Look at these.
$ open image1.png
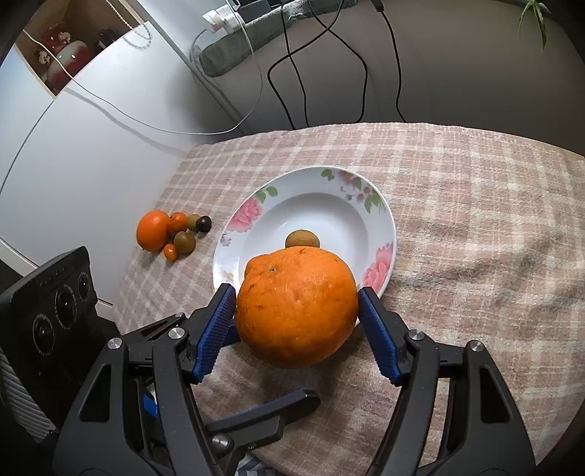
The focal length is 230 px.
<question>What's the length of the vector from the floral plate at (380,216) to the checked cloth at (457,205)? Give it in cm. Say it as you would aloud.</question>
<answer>eight centimetres</answer>
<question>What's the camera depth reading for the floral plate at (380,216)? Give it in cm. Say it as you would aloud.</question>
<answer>seventeen centimetres</answer>
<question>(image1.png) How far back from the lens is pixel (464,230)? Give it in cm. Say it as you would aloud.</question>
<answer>fifteen centimetres</answer>
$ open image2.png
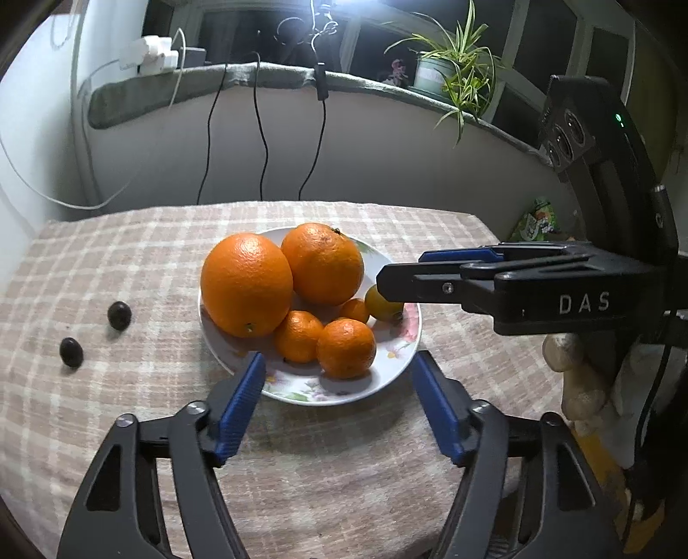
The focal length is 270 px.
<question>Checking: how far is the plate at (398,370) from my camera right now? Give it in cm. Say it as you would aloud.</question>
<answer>seventeen centimetres</answer>
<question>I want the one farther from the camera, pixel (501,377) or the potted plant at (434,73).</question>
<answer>the potted plant at (434,73)</answer>
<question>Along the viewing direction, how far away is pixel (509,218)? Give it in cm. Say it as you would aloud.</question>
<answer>sixty-eight centimetres</answer>
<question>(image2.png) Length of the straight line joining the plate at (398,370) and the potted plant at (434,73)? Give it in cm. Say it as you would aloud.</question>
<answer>fifty-eight centimetres</answer>
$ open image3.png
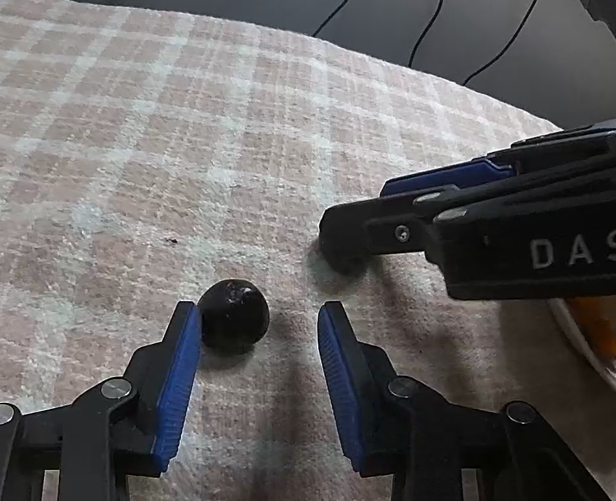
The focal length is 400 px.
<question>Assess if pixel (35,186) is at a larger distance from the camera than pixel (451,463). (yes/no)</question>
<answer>yes</answer>
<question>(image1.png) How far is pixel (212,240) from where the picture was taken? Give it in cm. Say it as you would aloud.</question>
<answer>thirty centimetres</answer>
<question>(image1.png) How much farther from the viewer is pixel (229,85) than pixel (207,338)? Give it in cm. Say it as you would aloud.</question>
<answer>forty centimetres</answer>
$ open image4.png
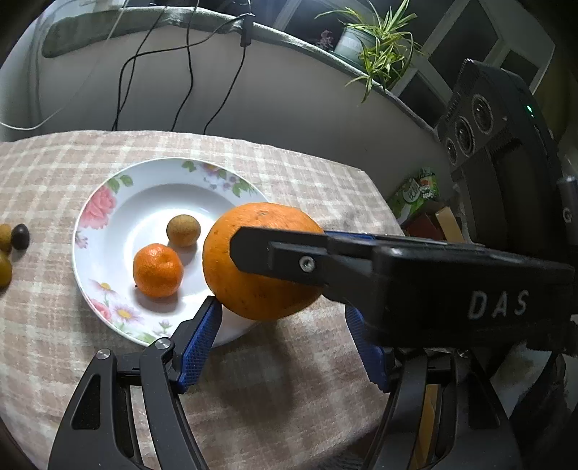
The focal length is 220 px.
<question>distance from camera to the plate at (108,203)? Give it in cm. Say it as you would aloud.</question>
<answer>fourteen centimetres</answer>
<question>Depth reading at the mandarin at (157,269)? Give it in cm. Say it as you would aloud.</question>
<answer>twelve centimetres</answer>
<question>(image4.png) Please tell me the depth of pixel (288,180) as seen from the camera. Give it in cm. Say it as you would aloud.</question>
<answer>thirty-one centimetres</answer>
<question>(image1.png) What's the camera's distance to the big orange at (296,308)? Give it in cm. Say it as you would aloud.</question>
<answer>nine centimetres</answer>
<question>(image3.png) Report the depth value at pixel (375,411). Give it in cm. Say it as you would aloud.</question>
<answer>eight centimetres</answer>
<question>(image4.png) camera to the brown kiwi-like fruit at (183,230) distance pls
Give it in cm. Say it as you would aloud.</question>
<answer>sixteen centimetres</answer>
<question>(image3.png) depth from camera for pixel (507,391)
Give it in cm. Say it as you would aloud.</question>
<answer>sixteen centimetres</answer>
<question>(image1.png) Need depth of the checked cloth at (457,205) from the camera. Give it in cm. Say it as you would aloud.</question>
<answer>seventeen centimetres</answer>
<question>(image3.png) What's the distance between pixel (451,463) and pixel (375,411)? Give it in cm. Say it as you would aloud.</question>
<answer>two centimetres</answer>
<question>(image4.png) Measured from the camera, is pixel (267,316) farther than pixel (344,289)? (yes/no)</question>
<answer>yes</answer>
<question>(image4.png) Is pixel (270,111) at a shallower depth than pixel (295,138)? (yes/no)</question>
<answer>yes</answer>
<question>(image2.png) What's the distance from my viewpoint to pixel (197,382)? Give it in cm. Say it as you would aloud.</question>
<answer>sixteen centimetres</answer>
